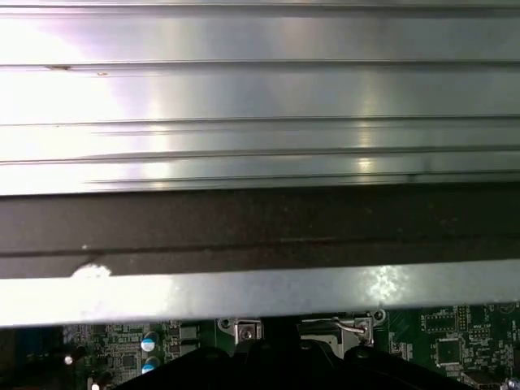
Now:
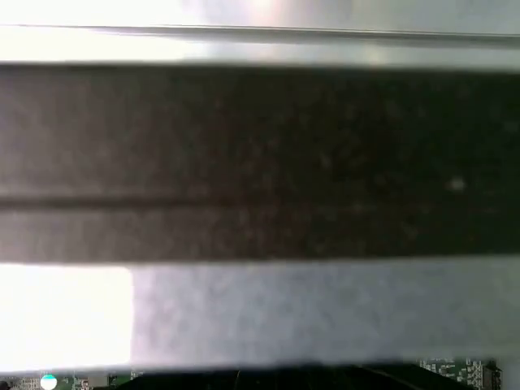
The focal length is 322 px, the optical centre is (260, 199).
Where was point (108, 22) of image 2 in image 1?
[178, 59]
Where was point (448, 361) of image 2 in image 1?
[484, 344]
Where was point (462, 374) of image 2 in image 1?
[496, 355]
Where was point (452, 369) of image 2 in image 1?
[487, 351]
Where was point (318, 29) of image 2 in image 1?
[358, 60]
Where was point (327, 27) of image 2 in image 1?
[366, 58]
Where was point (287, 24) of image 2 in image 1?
[332, 57]
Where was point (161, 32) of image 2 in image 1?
[223, 67]
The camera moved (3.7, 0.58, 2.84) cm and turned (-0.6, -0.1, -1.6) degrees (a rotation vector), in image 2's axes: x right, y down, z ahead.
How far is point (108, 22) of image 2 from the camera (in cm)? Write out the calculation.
In image 1: (178, 59)
Lens distortion: small
Corrected for the turn = (178, 59) rotated by (0.6, 0.1, 1.6) degrees = (182, 53)
Parallax in x = 182 - 108 = 74 px
Pixels from centre = 182 - 260 = -78 px
Depth = (focal length * move right - pixels from centre * move ahead) / parallax = (322 * 3.7 - (-78) * 2.84) / 74 = (1191.4 - (-221.52)) / 74 = 1412.92 / 74 = 19.1 cm
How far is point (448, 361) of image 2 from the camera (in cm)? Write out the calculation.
In image 1: (484, 344)
Lens distortion: small
Corrected for the turn = (484, 344) rotated by (0.6, 0.1, 1.6) degrees = (480, 346)
Parallax in x = 480 - 448 = 32 px
Pixels from centre = 480 - 260 = 220 px
Depth = (focal length * move right - pixels from centre * move ahead) / parallax = (322 * 3.7 - 220 * 2.84) / 32 = (1191.4 - 624.8) / 32 = 566.6 / 32 = 17.7 cm
